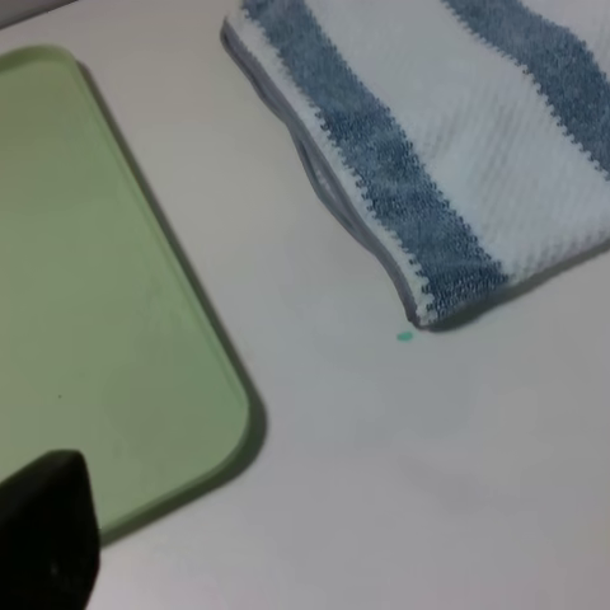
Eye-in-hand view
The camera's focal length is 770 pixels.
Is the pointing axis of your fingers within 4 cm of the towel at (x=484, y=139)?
No.
